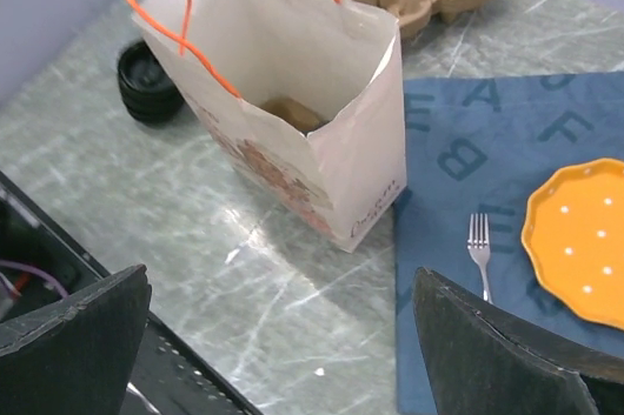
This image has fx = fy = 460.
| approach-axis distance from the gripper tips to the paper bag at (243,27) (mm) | 397 |
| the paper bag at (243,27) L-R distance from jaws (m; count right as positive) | -0.054 |
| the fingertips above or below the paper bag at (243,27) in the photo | below |
